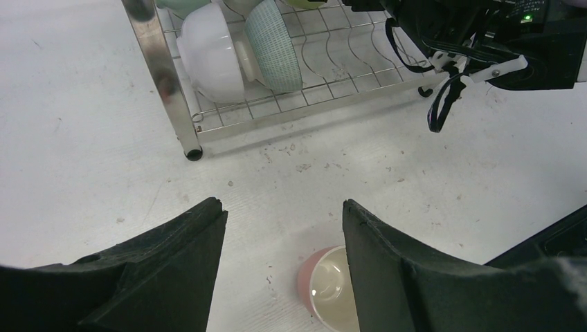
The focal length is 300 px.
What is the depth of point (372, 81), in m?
0.480
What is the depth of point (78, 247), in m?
0.338
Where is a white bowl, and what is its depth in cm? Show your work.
Location: (204, 41)
Endpoints: (184, 65), (234, 49)
Apparent size = √((234 − 184)² + (65 − 49)²) = 52 px
Real size ≈ 5.5 cm
Distance from the camera = focal length × real size ÷ apparent size = 300 × 5.5 ÷ 52 = 31.7 cm
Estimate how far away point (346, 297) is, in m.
0.369
